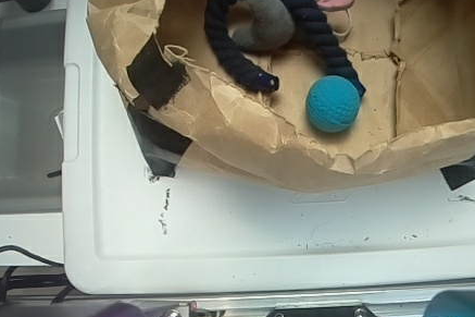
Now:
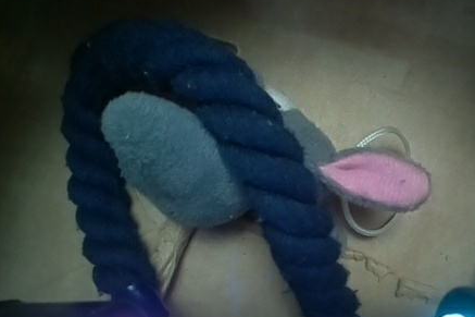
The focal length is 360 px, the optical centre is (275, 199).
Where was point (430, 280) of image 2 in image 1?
[373, 49]
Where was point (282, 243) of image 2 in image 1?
[312, 25]
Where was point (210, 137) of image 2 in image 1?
out of view
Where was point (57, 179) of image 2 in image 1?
[202, 63]
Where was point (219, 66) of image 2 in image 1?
out of view
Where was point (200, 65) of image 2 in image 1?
out of view
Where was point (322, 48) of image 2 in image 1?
out of view
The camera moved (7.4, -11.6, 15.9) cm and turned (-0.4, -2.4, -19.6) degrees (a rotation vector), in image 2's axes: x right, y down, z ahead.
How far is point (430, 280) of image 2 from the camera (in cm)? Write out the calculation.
Same point in image 1: (373, 49)
Lens distortion: small
Corrected for the turn = (373, 49) rotated by (0.4, 2.4, 19.6) degrees = (436, 89)
Parallax in y = 89 − 280 = -191 px
Pixels from centre = 89 − 199 = -110 px
Depth = (focal length × move down − pixels from centre × move ahead) ÷ parallax = (360 × (-11.6) − (-110) × 15.9) ÷ (-191) = (-4176 − (-1749)) ÷ (-191) = -2427 ÷ (-191) = 12.7 cm
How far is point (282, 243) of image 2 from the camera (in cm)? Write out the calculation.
Same point in image 1: (312, 25)
Lens distortion: small
Corrected for the turn = (312, 25) rotated by (0.4, 2.4, 19.6) degrees = (385, 46)
Parallax in y = 46 − 243 = -197 px
Pixels from centre = 46 − 199 = -153 px
Depth = (focal length × move down − pixels from centre × move ahead) ÷ parallax = (360 × (-11.6) − (-153) × 15.9) ÷ (-197) = (-4176 − (-2432.7)) ÷ (-197) = -1743.3 ÷ (-197) = 8.8 cm
